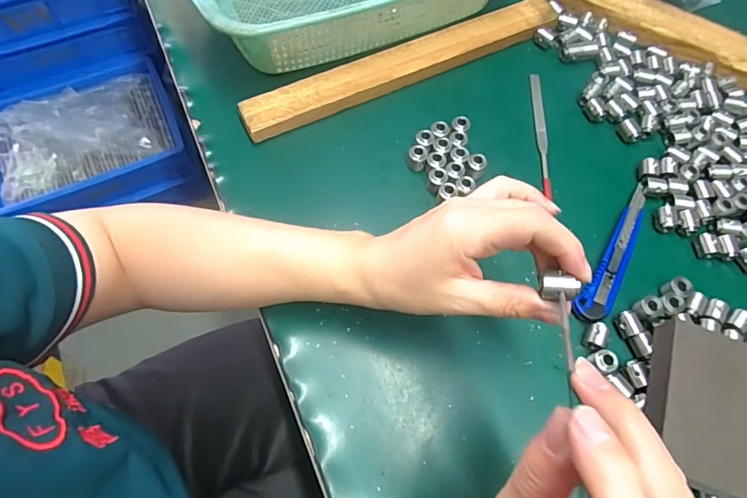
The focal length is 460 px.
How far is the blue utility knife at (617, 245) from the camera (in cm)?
35.3
